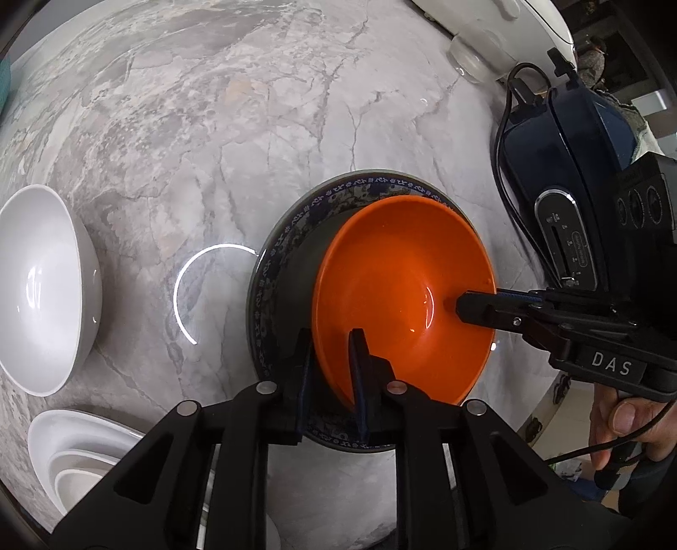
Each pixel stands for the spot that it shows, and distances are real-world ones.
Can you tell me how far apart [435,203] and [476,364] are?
0.09 metres

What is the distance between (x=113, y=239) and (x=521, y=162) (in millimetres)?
368

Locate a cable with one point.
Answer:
(495, 156)

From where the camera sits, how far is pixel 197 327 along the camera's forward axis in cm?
13.5

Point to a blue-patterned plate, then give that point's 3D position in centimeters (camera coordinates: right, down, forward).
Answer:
[288,237], at (-1.8, -1.4, 10.7)

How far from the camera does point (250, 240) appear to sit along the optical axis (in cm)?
14.9

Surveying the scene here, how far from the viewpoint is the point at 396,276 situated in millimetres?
151

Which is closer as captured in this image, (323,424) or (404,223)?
(323,424)

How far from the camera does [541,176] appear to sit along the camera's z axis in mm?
196

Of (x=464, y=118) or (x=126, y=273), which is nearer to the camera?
(x=126, y=273)

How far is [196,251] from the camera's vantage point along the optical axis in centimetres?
13.8

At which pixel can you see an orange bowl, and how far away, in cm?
(402, 288), 15.2 cm

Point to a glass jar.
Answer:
[466, 59]

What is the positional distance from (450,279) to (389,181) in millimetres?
69

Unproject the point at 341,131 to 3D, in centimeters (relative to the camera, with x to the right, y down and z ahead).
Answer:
(0.8, -10.4, 17.5)

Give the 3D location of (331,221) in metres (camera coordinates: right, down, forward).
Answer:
(0.000, -0.023, 0.119)

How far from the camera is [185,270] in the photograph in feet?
0.44

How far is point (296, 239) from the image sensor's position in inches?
4.33

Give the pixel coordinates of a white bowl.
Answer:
(42, 288)

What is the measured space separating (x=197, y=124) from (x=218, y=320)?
0.427 ft

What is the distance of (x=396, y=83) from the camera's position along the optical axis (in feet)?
0.66

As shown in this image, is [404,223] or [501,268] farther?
[501,268]
